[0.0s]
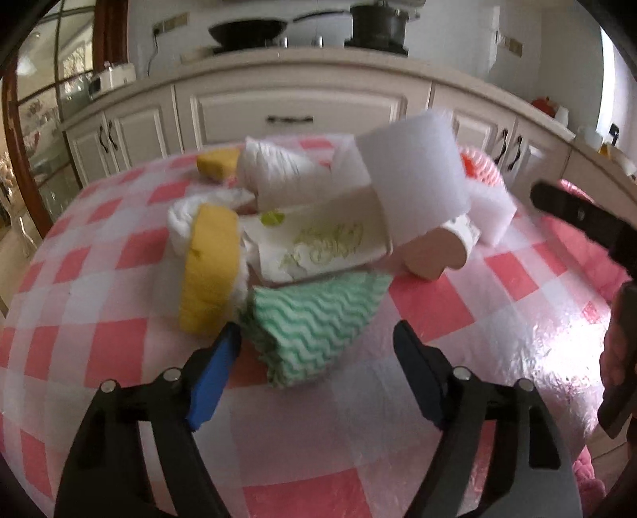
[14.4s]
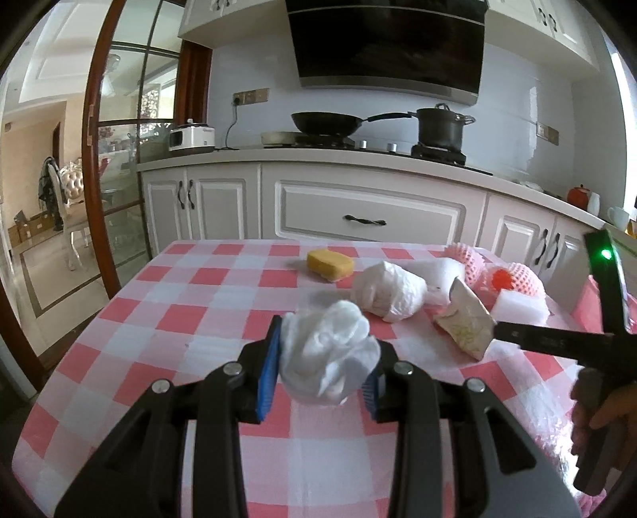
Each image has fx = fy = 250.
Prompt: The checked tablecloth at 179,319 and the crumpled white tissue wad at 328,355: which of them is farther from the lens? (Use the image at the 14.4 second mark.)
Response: the checked tablecloth

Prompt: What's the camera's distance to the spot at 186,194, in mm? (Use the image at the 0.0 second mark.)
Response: 266 mm

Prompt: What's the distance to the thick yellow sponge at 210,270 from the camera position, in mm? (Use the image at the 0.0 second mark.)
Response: 102 mm

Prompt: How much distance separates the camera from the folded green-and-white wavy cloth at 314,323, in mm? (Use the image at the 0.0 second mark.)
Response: 99 mm

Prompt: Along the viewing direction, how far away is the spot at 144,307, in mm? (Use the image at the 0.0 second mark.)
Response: 147 mm

